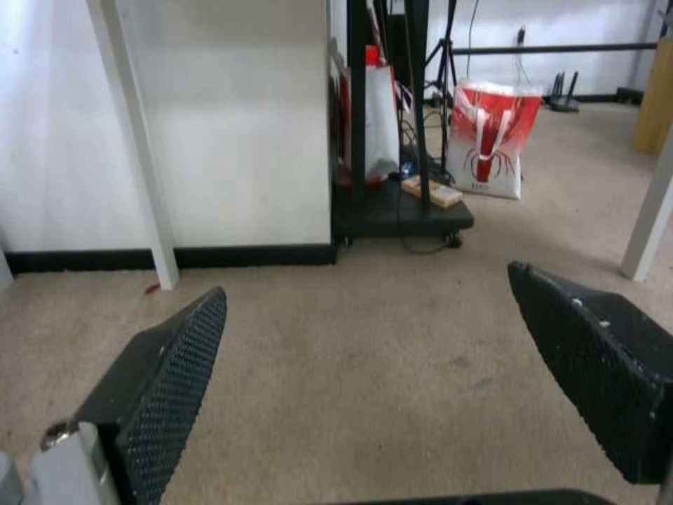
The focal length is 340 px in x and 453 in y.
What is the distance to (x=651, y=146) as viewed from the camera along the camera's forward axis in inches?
66.27

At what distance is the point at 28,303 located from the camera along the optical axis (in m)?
0.83

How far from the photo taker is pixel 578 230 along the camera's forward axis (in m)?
1.08

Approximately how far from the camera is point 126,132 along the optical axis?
714 mm

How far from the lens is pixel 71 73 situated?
30.05 inches

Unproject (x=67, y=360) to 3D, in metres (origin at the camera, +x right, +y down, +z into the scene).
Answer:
(-0.554, 0.155, 0.686)

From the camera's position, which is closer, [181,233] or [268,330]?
[268,330]

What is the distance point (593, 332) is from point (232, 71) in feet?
2.67

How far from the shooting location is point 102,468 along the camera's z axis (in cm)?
6.3

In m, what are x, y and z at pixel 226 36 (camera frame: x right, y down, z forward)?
(-0.250, -0.359, 0.739)

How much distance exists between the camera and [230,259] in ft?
3.04

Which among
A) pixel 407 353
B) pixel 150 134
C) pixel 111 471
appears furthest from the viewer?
pixel 150 134

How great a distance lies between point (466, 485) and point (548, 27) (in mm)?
2937

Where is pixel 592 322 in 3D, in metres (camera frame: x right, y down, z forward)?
(0.058, 0.011, 0.080)

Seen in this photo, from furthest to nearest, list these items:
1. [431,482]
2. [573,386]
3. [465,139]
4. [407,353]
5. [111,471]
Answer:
[465,139] > [407,353] > [431,482] > [573,386] > [111,471]

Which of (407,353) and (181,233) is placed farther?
(181,233)

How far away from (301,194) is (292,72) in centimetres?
21.8

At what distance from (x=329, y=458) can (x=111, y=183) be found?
0.75 metres

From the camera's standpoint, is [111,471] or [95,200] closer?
[111,471]

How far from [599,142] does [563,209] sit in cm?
97.8

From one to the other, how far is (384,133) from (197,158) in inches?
20.87

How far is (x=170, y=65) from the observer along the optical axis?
0.76 m

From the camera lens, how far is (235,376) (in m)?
0.64
